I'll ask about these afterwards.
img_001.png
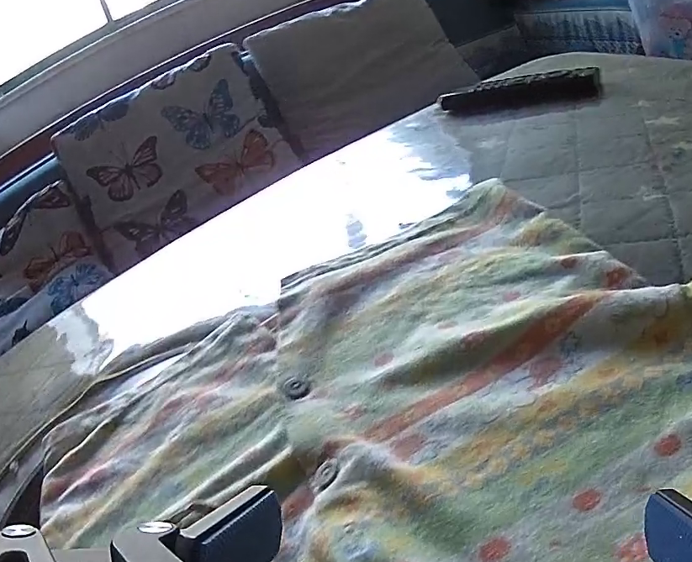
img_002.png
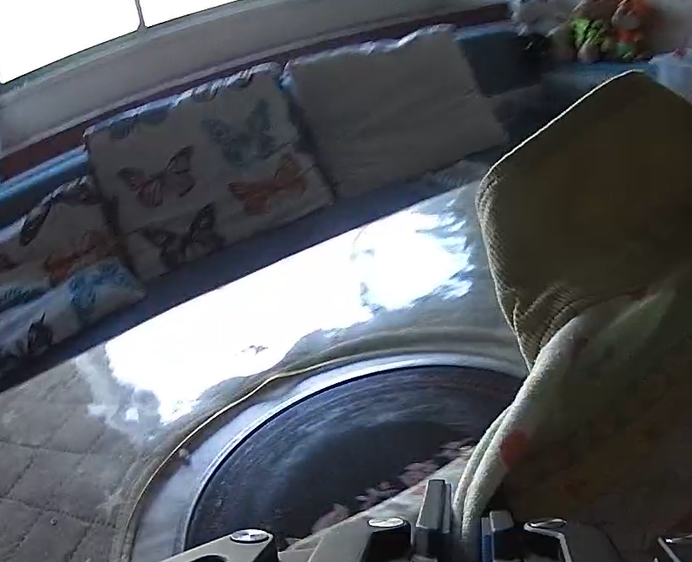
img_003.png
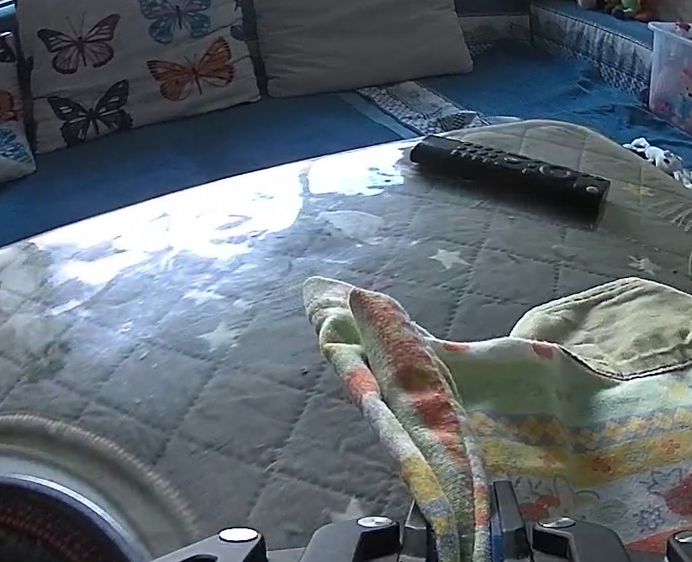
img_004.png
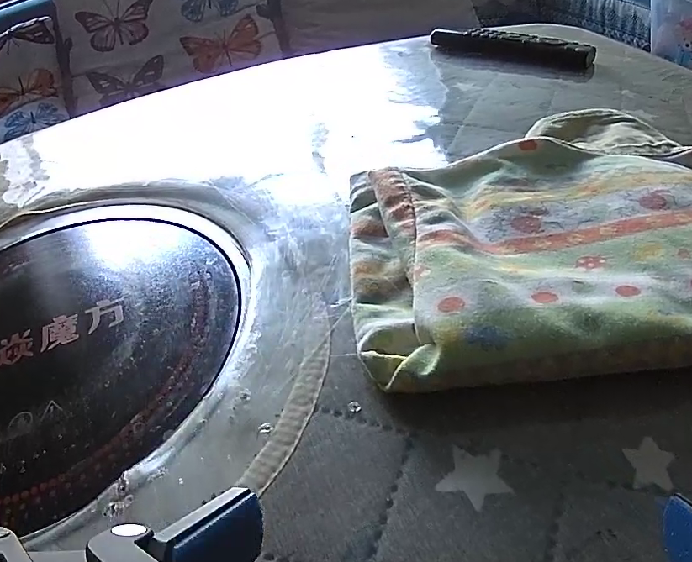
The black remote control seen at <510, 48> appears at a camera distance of fifty-seven centimetres.
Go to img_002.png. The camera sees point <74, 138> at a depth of one hundred ninety-six centimetres.
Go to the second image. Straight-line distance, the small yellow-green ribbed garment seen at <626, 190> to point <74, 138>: two hundred eleven centimetres.
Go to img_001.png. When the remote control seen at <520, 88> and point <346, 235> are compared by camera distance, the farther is the remote control seen at <520, 88>.
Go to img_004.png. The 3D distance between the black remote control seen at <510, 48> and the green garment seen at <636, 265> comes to forty centimetres.
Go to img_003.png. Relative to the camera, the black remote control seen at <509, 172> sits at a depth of forty-eight centimetres.
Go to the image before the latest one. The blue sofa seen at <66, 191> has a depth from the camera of one hundred twenty-seven centimetres.
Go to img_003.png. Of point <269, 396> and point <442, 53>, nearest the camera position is point <269, 396>.
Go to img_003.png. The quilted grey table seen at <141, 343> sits thirty-five centimetres from the camera.
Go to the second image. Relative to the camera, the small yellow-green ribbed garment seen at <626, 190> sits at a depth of seventeen centimetres.
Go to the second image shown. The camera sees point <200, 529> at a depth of thirty-two centimetres.
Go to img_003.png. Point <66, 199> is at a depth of one hundred twenty-five centimetres.
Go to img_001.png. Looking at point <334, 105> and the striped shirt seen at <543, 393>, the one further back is point <334, 105>.
